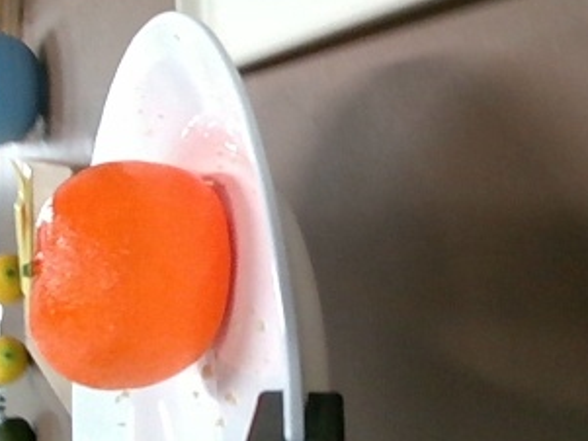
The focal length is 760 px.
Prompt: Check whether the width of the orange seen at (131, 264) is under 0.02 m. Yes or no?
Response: No.

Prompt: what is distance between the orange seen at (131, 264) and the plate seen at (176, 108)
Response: Around 0.061 m, point to point.

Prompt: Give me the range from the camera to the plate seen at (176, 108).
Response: Its depth is about 0.251 m.

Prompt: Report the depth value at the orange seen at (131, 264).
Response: Maybe 0.212 m.

